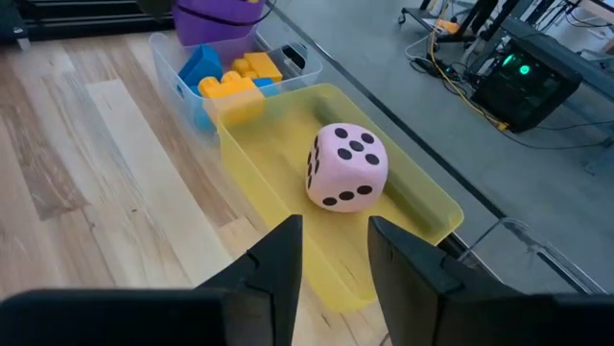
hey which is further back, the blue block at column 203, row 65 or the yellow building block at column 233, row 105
the blue block
